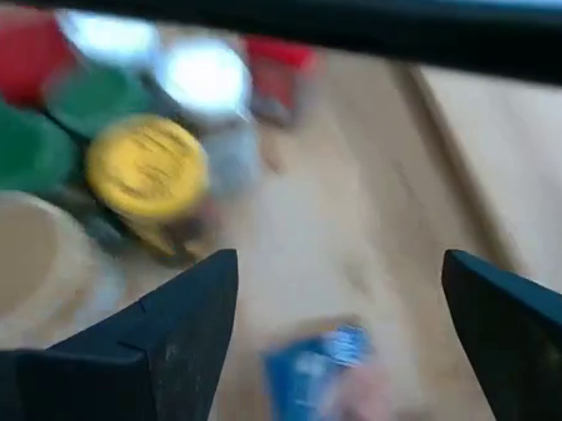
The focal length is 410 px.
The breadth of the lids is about 2.2 inches.
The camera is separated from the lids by 7.4 inches.
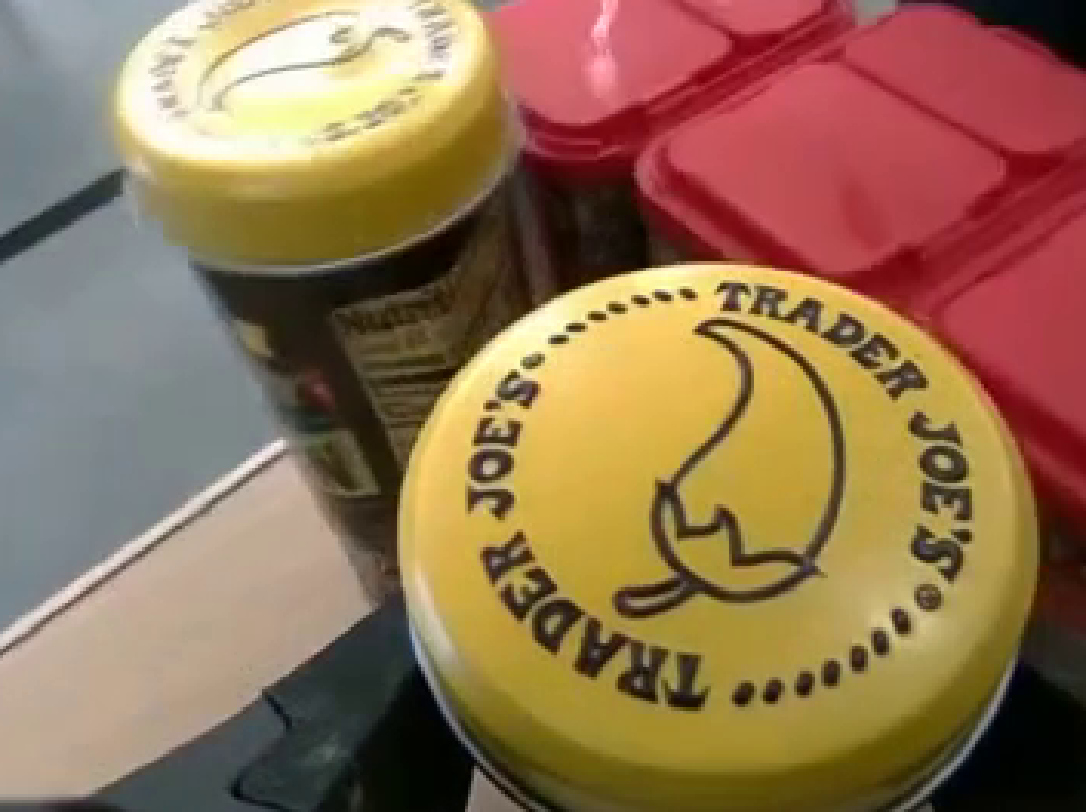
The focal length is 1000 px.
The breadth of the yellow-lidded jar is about 2.0 inches.
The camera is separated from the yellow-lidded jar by 2.8 inches.
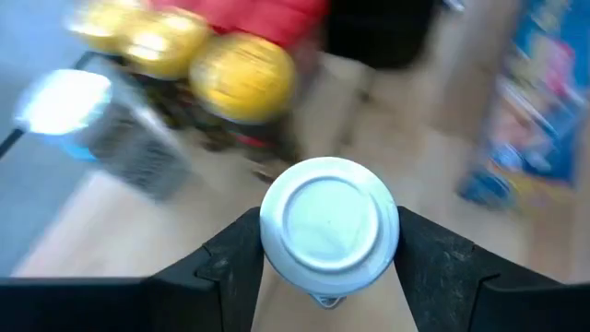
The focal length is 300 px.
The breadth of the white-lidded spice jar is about 1.8 inches.
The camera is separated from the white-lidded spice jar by 3.8 inches.
